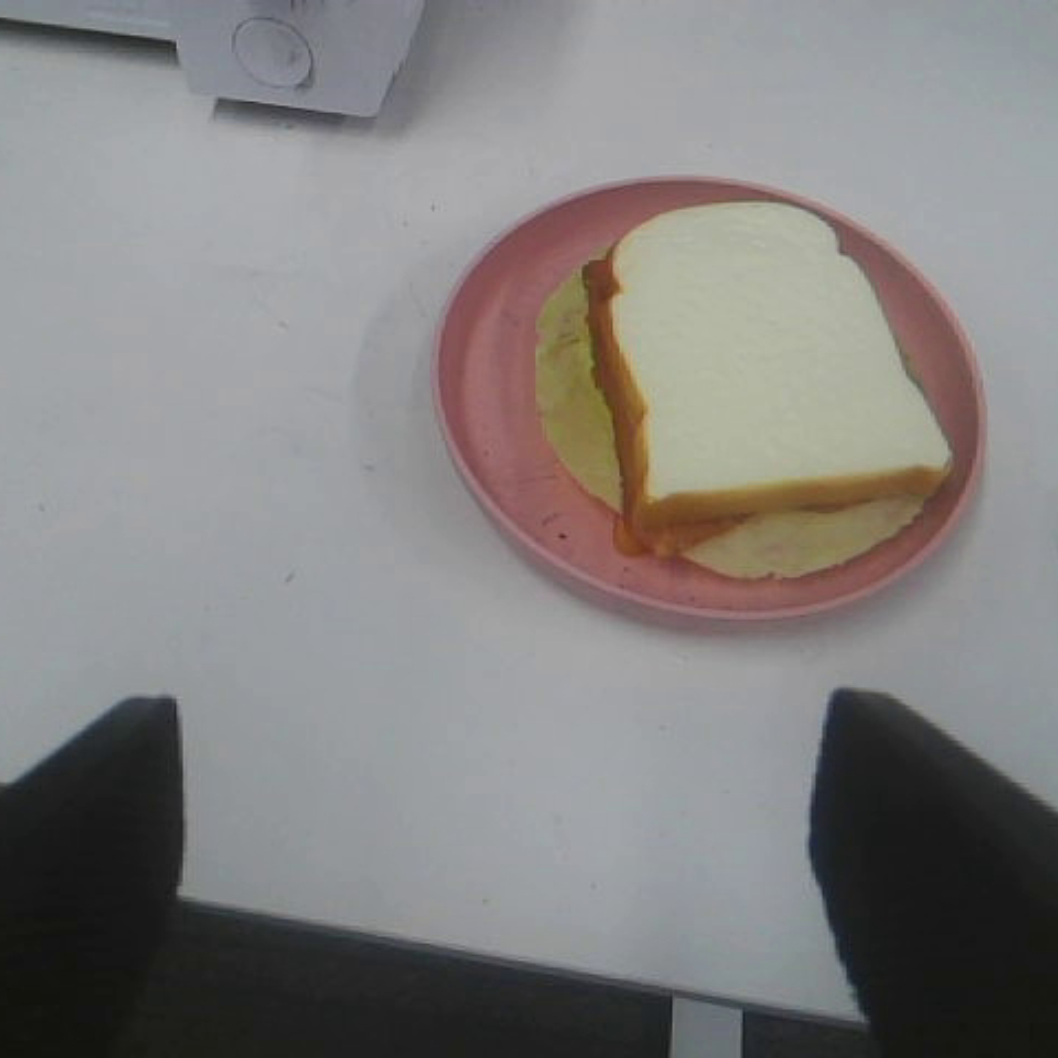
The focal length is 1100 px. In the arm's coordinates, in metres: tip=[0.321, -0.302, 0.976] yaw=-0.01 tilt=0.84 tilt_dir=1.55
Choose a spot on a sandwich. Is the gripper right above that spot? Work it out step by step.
Sandwich: pixel (752, 366)
Spot straight below the gripper: (472, 961)
Gap right in the image ~ 0.100 m
Gap up in the image ~ 0.192 m
Image right, in the arm's axes = (cos(yaw), sin(yaw)) = (cos(-0.01), sin(-0.01)) = (1.000, -0.010)
Image up, in the arm's axes = (-sin(yaw), cos(yaw)) = (0.010, 1.000)
Move = gap right * image right + gap up * image up = 0.100 * (1.000, -0.010) + 0.192 * (0.010, 1.000) = (0.102, 0.191) m
Goal = tip + move = (0.321, -0.302) + (0.102, 0.191) = (0.423, -0.111) m
Distance to move = sqrt(0.102**2 + 0.191**2) = 0.217 m
Lined up (within 0.02 m)? 0.217 >= 0.02, so no
